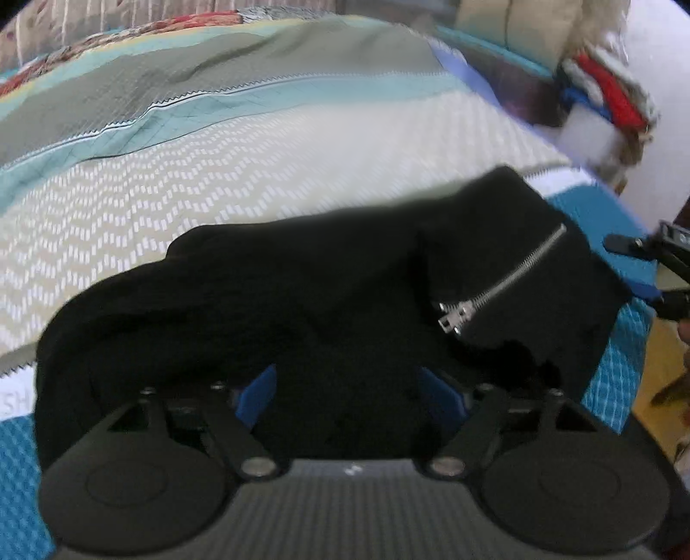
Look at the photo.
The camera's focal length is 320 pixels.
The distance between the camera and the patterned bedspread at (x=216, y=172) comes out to 291 mm.
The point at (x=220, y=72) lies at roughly 405 mm from the camera.
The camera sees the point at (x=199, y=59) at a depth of 398 mm.
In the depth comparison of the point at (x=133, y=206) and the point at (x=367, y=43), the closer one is the point at (x=133, y=206).
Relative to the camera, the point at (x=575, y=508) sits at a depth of 39 mm.
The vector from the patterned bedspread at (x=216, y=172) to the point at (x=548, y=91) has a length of 755 mm.
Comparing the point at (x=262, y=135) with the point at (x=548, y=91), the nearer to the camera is the point at (x=262, y=135).
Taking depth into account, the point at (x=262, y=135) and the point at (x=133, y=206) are 175 mm apart.
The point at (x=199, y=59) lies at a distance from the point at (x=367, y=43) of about 347 mm.
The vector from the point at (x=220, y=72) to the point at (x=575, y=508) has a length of 609 mm.
